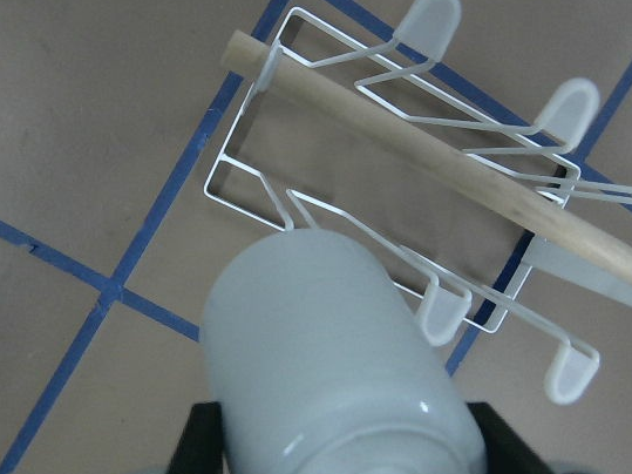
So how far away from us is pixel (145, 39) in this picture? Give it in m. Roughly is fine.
The z-distance from the camera to pixel (145, 39) is 0.34 m.
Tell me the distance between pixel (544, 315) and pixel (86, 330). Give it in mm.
The distance from pixel (544, 315) to pixel (86, 330) is 326 mm.
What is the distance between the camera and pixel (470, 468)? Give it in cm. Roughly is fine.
From the viewpoint of this photo, pixel (470, 468) is 13 cm away.
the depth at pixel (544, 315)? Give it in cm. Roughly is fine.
In camera coordinates, pixel (544, 315) has a depth of 41 cm.
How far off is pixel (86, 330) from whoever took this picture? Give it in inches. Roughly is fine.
Looking through the camera, pixel (86, 330) is about 14 in away.
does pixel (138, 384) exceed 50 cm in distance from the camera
No
